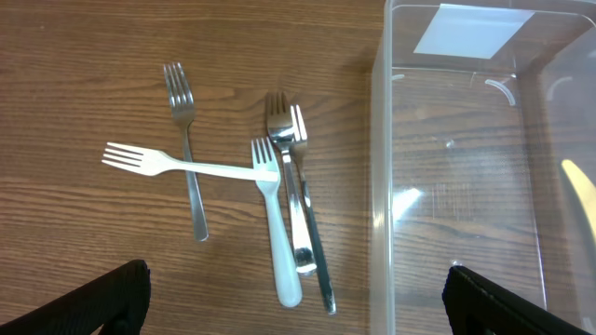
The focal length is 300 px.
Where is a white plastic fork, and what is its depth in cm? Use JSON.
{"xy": [147, 162], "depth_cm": 30.5}
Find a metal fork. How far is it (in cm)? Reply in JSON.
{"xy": [280, 128], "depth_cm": 30.7}
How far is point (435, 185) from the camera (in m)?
0.304
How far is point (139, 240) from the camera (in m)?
0.290
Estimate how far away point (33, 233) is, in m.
0.292
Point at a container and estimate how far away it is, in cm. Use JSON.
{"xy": [482, 96], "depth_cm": 32.7}
